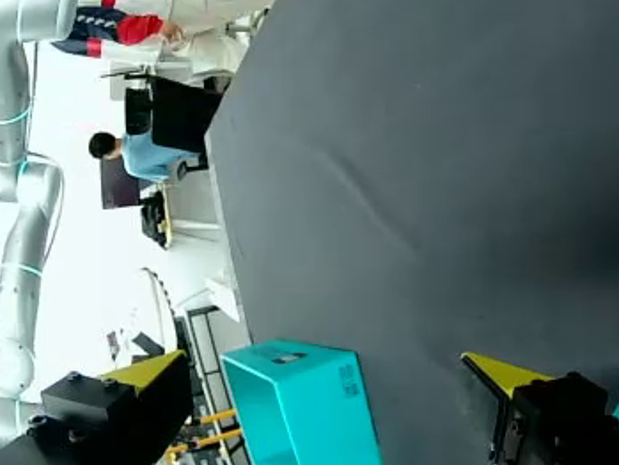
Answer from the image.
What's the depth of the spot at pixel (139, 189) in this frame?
approximately 9.8 feet
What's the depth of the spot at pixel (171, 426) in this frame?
approximately 0.3 feet
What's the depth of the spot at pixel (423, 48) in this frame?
approximately 1.2 feet
